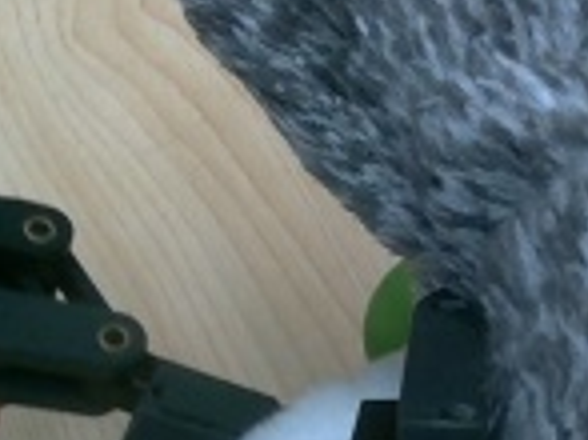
Determine whether the spot at (154,102) is positioned at a distance of less than 60 centimetres from the camera.
[A] Yes
[B] No
[A]
What distance is the cloth seen at (562,166) from the camera at?
[A] 4 centimetres
[B] 2 centimetres
[C] 1 centimetre
[D] 8 centimetres
[D]
How far apart are the cloth seen at (562,166) and the spot at (154,102) in real space, point to point?
[A] 23 centimetres
[B] 13 centimetres
[C] 77 centimetres
[D] 42 centimetres
[A]
In the actual world, the spot at (278,254) is how far from the spot at (298,282)? Roughly is fine.
1 centimetre.
Camera distance of the spot at (130,58)?
[A] 216 centimetres
[B] 113 centimetres
[C] 59 centimetres
[D] 31 centimetres
[D]
What distance separates the spot at (514,414) from the camera?
[A] 5 centimetres
[B] 8 centimetres
[B]
depth of the spot at (278,254)
[A] 16 centimetres
[B] 26 centimetres
[C] 42 centimetres
[B]
What's the 3D distance the spot at (242,142) to the spot at (290,10)?
[A] 11 centimetres
[B] 18 centimetres
[B]
